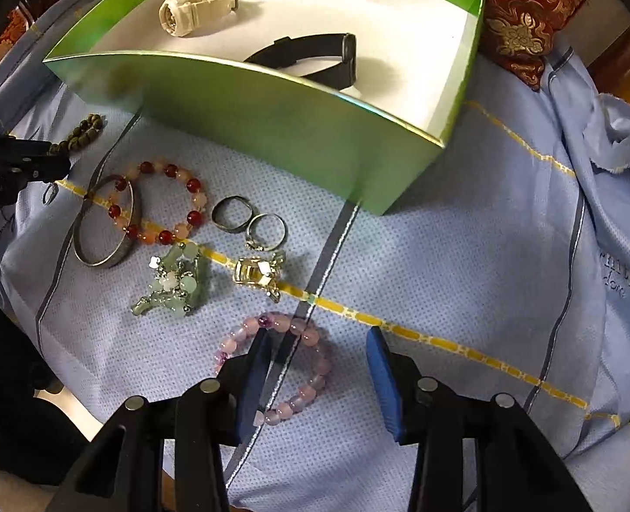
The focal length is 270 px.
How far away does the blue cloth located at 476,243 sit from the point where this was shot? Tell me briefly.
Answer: Around 13.1cm.
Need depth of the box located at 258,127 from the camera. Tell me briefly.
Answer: Its depth is about 10.1cm.
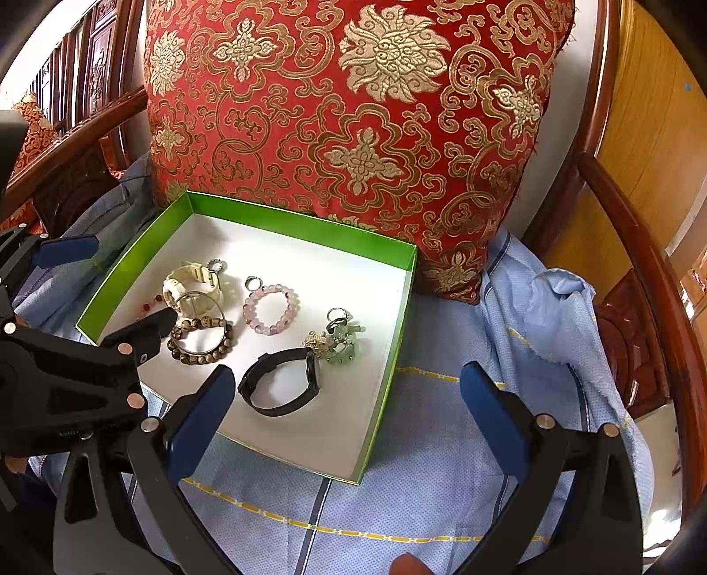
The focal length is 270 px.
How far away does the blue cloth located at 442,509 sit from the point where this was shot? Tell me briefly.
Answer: Around 16.5cm.
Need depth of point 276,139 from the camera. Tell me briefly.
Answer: Its depth is about 19.9cm.
